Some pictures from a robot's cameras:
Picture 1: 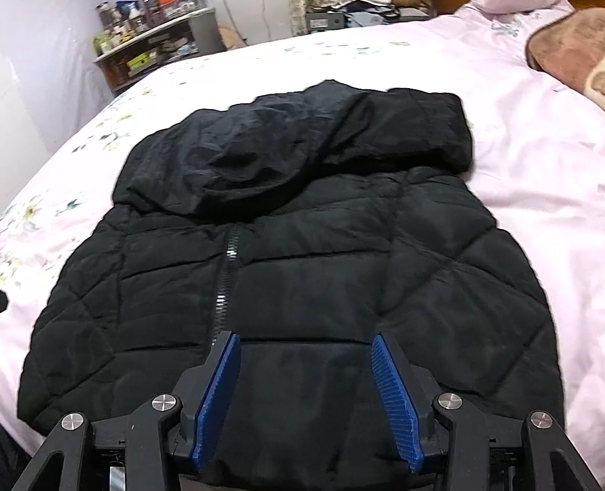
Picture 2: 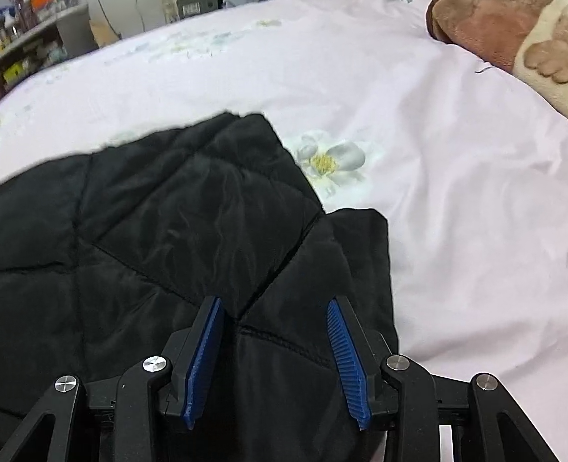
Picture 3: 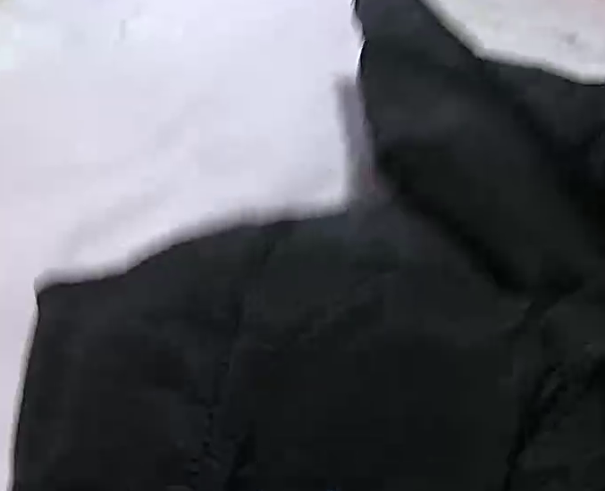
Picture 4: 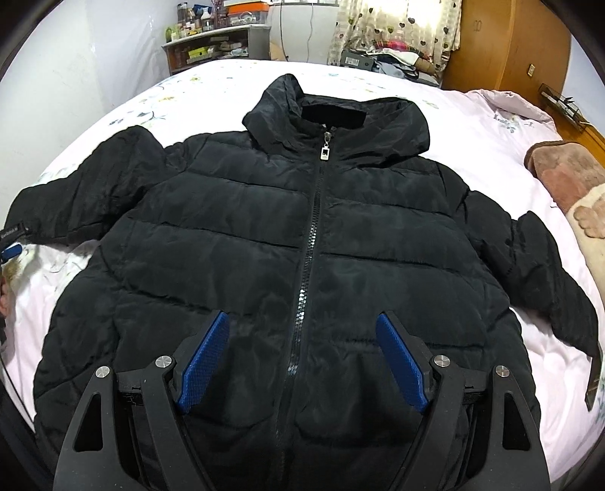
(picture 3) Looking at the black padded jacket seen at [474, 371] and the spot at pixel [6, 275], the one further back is the spot at pixel [6, 275].
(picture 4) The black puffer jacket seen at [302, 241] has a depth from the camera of 202 mm.
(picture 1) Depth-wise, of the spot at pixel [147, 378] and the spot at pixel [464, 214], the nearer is the spot at pixel [147, 378].
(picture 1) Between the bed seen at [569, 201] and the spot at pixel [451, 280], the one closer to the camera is the spot at pixel [451, 280].
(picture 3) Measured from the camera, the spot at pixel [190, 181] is 251 mm away.
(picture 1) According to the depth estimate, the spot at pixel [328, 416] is 165 mm from the camera.
